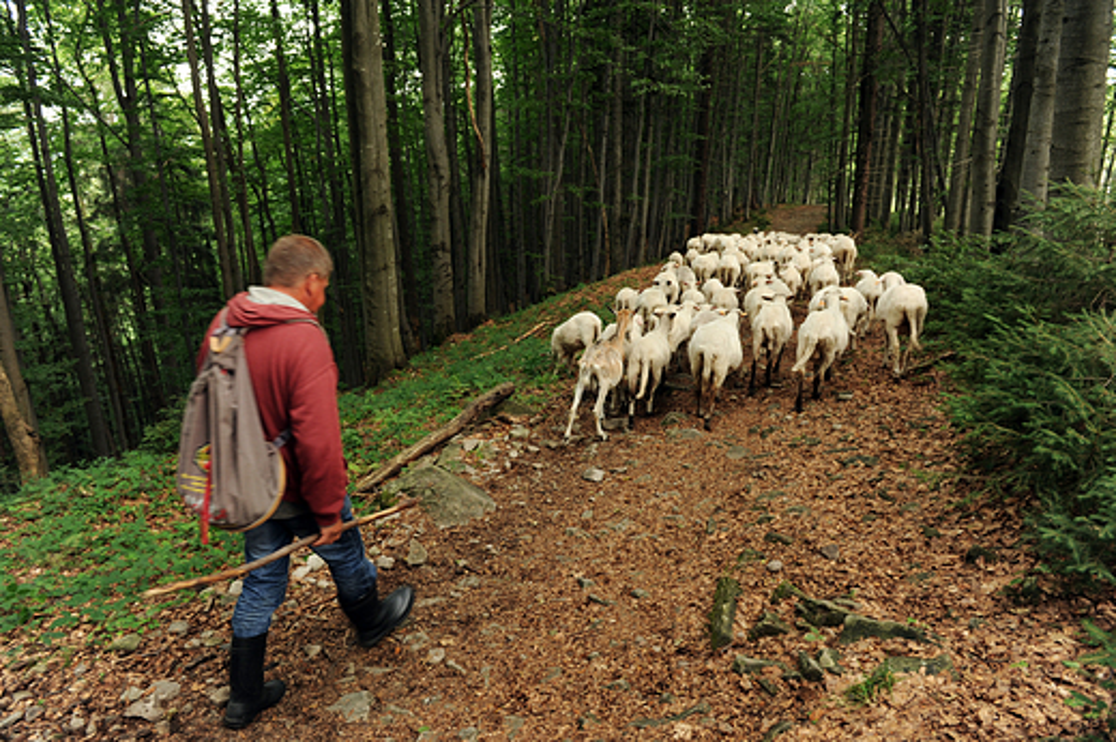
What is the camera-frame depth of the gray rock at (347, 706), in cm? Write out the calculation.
Edges: (327, 708), (370, 708)
Physical size across the view ≈ 28.6 cm
Size in pixels = 370 − 327 = 43 px
Focal length ≈ 500 px
Distance from the camera = focal length × physical size ÷ size in pixels = 500 × 28.6 ÷ 43 = 332.6 cm
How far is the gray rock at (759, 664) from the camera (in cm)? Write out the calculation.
Edges: (733, 660), (787, 670)
Physical size across the view ≈ 34.8 cm
Size in pixels = √((787 − 733)² + (670 − 660)²) = 55 px
Distance from the camera = focal length × physical size ÷ size in pixels = 500 × 34.8 ÷ 55 = 316.4 cm
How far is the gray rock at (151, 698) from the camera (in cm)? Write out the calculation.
Edges: (135, 717), (176, 681)
Physical size across the view ≈ 36.3 cm
Size in pixels = √((176 − 135)² + (717 − 681)²) = 55 px
Distance from the camera = focal length × physical size ÷ size in pixels = 500 × 36.3 ÷ 55 = 330.0 cm
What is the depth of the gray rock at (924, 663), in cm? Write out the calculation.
Edges: (887, 666), (952, 663)
Physical size across the view ≈ 36.7 cm
Size in pixels = √((952 − 887)² + (666 − 663)²) = 65 px
Distance from the camera = focal length × physical size ÷ size in pixels = 500 × 36.7 ÷ 65 = 282.3 cm
